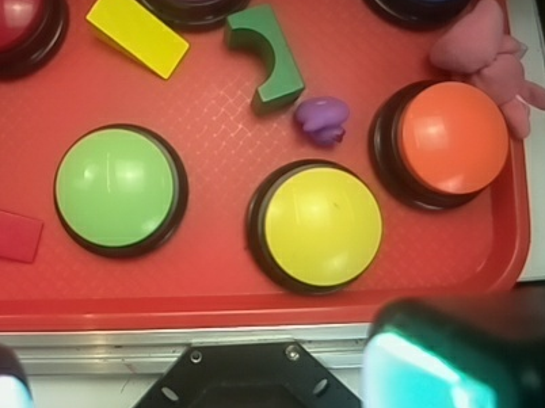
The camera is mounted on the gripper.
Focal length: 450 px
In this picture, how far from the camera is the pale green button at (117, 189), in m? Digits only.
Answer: 0.250
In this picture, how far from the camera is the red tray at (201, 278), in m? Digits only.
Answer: 0.286
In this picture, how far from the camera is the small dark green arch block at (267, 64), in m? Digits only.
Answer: 0.294
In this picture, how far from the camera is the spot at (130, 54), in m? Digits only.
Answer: 0.281
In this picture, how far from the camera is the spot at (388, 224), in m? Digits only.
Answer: 0.304
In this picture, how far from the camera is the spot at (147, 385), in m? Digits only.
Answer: 0.279
